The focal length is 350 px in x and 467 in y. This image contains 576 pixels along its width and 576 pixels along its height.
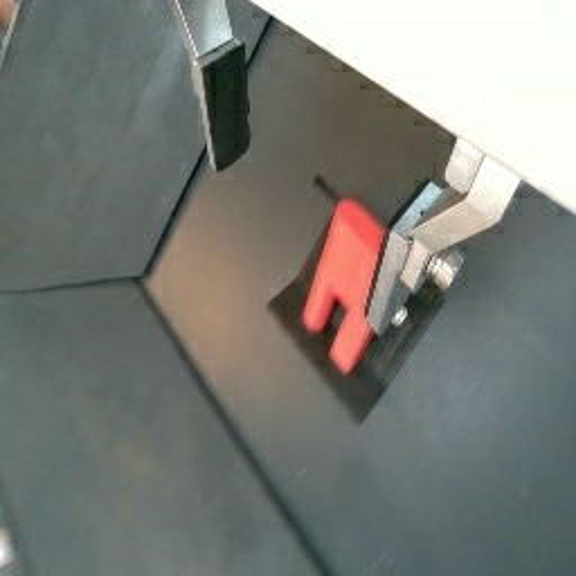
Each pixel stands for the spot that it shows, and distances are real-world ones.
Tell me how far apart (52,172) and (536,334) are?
505 mm

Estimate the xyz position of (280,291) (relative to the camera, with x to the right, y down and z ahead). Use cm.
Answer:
(-0.2, 0.3, 37.9)

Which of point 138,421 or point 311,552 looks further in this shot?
point 138,421

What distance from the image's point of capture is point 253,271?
1.292ft

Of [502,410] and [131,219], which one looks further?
[131,219]

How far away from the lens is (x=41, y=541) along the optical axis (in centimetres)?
32.8

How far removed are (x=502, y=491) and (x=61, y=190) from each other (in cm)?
50.8

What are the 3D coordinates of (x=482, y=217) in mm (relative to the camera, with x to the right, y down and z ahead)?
(53, -14, 92)

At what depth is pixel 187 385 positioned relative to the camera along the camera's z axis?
0.411 m

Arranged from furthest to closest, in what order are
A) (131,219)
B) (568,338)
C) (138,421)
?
(131,219), (138,421), (568,338)

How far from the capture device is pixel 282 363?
375 mm

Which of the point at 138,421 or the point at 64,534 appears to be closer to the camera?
the point at 64,534

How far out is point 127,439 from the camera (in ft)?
1.233

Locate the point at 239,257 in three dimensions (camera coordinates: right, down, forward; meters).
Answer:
(-0.048, -0.026, 0.402)

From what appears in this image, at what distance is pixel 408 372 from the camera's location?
0.319 m

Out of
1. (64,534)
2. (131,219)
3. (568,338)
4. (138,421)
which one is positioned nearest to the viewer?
(568,338)

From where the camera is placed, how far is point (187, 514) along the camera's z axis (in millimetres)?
350

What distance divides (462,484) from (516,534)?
44 mm

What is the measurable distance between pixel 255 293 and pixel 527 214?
0.259 meters

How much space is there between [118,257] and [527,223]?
44.2 cm

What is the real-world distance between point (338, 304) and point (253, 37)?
9.61 inches

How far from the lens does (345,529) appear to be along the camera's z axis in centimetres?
34.0

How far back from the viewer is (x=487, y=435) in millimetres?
290
